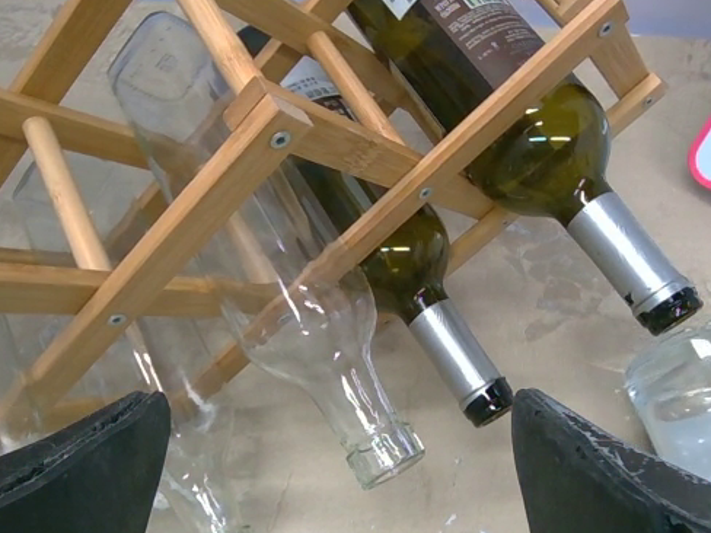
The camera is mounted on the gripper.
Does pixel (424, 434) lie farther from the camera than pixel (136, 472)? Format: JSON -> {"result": true}
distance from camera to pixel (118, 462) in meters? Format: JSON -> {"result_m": 0.117}
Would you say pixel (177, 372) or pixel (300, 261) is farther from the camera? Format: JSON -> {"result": "pixel (177, 372)"}
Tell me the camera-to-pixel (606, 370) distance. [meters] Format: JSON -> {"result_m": 0.435}
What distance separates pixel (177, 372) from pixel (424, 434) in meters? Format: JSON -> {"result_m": 0.164}
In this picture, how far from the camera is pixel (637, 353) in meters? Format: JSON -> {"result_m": 0.443}
